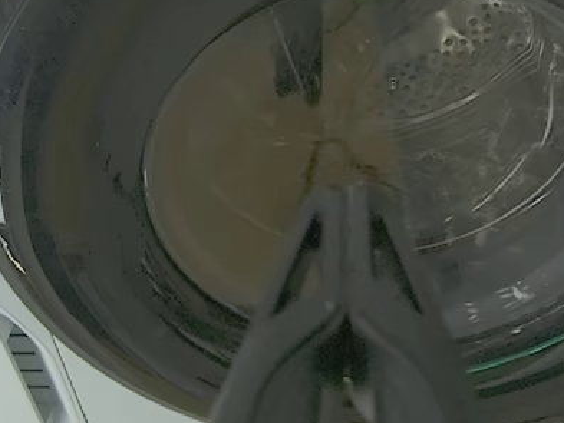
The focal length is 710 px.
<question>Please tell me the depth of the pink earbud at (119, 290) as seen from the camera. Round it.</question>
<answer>I can't tell, because I don't see any pink earbud.</answer>
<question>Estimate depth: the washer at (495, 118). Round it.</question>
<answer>0.44 m.</answer>
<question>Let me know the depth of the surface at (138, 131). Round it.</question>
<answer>0.38 m.</answer>
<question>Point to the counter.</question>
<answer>No counter in view, so I can't say.</answer>
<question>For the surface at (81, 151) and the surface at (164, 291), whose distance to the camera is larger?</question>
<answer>The surface at (164, 291).</answer>
